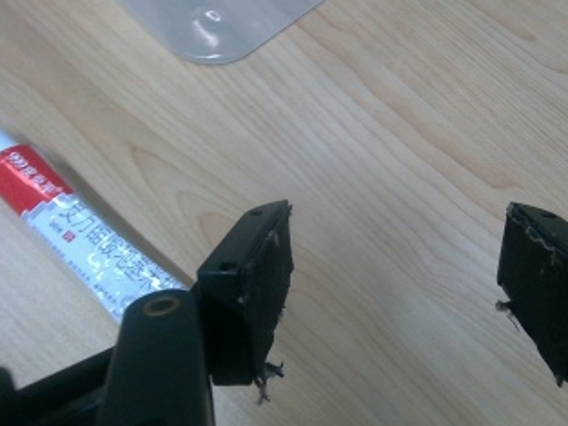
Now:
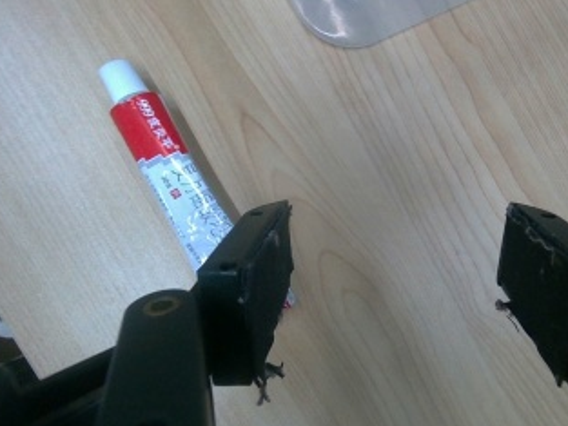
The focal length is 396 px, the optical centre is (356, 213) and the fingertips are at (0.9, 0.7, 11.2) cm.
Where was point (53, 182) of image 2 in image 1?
out of view
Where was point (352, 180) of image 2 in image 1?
[262, 181]
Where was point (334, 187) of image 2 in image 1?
[245, 193]
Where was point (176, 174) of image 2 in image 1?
[65, 216]
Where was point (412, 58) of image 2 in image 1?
[290, 58]
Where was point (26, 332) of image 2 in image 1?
out of view
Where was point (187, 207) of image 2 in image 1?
[85, 246]
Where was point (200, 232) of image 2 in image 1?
[105, 269]
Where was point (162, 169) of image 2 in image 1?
[48, 215]
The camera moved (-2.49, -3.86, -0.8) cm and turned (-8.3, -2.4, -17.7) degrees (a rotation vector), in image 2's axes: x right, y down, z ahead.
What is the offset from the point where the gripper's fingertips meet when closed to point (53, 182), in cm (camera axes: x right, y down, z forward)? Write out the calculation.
Same point in image 1: out of view, so can't triangulate
Estimated depth: about 16.8 cm
Right of the camera = (x - centre x) * depth / focal length = (53 - 356) * 16.8 / 396 = -12.9 cm
Down from the camera = (y - centre y) * depth / focal length = (182 - 213) * 16.8 / 396 = -1.3 cm
Offset = (right, down, depth) - fingertips = (-12.9, -1.3, 16.8) - (0.9, 0.7, 11.2) = (-13.8, -2.0, 5.6) cm
Between the fingers? no
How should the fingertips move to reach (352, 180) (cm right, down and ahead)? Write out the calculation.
Same point in image 1: (262, 181)
Lens distortion: small
Without the rotation = (262, 181) rotated by (8.3, 2.4, 17.7) degrees = (300, 98)
Parallax in y = 98 - 180 = -82 px
Pixels from centre = 98 - 213 = -115 px
Depth = (focal length * move down - pixels from centre * move ahead) / parallax = (396 * (-3.86) - (-115) * (-0.8)) / (-82) = (-1528.56 - 92) / (-82) = -1620.56 / (-82) = 19.8 cm
Right of the camera = (x - centre x) * depth / focal length = (352 - 356) * 19.8 / 396 = -0.2 cm
Down from the camera = (y - centre y) * depth / focal length = (180 - 213) * 19.8 / 396 = -1.6 cm
Offset = (right, down, depth) - fingertips = (-0.2, -1.6, 19.8) - (0.9, 0.7, 11.2) = (-1.1, -2.3, 8.6) cm
Between the fingers? no
